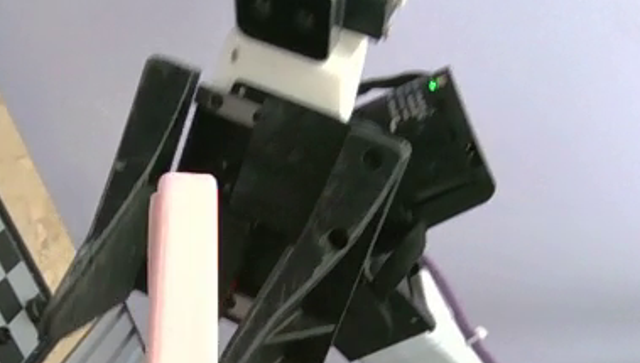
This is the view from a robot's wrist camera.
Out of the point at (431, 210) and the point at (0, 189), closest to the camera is the point at (431, 210).
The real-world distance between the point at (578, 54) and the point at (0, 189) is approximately 58 cm.
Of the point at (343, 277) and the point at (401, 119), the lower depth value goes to the point at (343, 277).
